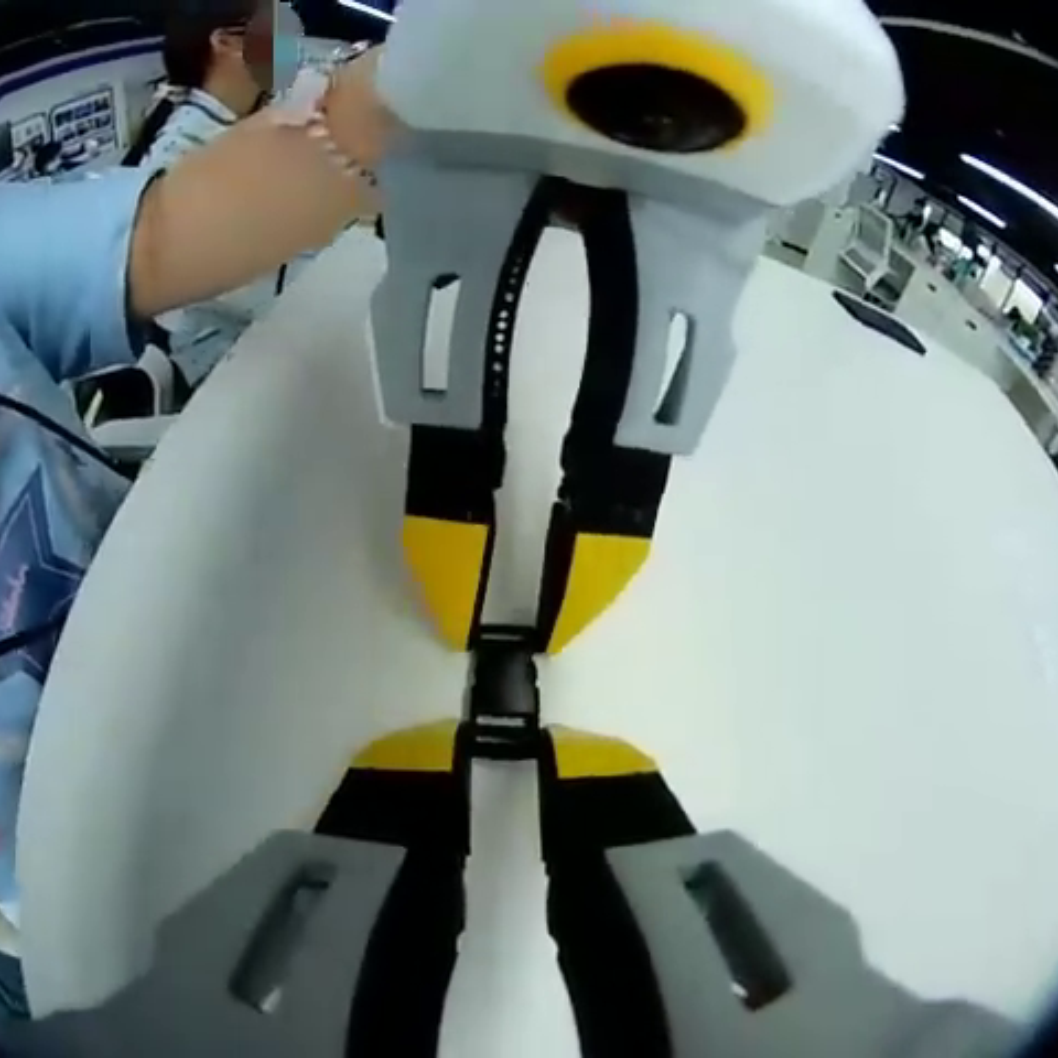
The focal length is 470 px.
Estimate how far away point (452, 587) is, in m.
0.115
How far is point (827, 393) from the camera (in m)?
0.262
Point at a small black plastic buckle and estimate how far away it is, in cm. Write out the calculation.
Location: (501, 721)
Endpoints: (470, 693), (536, 693)
Size in the image = 536 - 470 = 66 px
Actual size ~ 1.9 cm
Depth = focal length * actual size / size in the image = 470 * 1.9 / 66 = 13.5 cm
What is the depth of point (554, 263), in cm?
32.3
